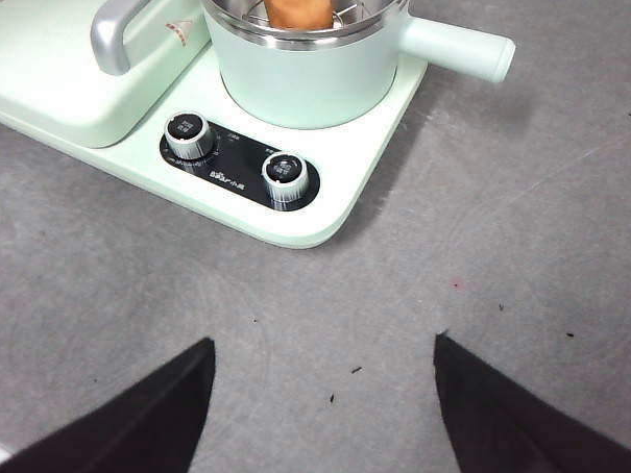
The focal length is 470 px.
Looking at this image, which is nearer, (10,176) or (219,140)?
(219,140)

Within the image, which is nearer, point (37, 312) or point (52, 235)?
point (37, 312)

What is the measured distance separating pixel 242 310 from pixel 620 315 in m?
0.293

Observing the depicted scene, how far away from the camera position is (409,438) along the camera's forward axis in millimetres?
324

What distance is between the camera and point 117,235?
402 mm

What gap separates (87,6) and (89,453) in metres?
0.432

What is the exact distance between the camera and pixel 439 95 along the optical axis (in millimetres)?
470

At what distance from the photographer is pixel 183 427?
10.1cm

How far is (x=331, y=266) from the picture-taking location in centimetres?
38.5

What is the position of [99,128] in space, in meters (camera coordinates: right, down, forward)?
(-0.162, -0.081, 0.359)

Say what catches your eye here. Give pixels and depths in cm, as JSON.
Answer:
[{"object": "pot", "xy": [307, 82], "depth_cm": 33.8}]

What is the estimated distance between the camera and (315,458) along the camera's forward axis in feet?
1.047

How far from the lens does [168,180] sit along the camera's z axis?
1.185 ft

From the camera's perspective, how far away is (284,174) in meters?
0.341

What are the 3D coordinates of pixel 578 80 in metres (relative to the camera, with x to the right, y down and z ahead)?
(0.266, -0.158, 0.475)

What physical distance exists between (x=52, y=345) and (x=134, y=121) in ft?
0.601

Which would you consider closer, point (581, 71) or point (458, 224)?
point (458, 224)

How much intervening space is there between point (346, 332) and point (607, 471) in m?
0.297
